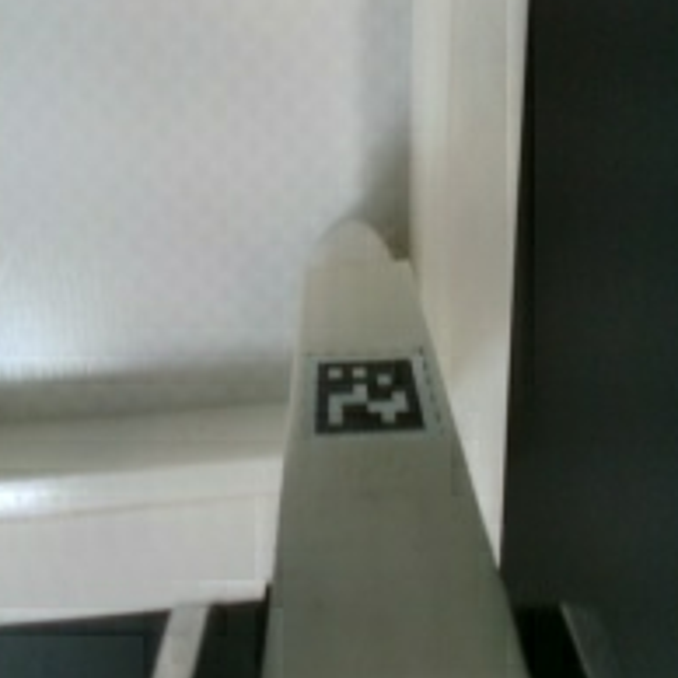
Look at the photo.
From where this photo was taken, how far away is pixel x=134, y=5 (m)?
0.170 m
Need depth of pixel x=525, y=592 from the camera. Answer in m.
0.215 m
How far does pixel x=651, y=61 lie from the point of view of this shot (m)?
0.181 m
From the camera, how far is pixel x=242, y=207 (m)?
0.182 m
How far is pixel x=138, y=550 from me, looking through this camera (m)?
0.174 m
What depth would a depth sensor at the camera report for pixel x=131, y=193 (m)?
0.180 m
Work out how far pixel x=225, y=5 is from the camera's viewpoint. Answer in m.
0.171 m
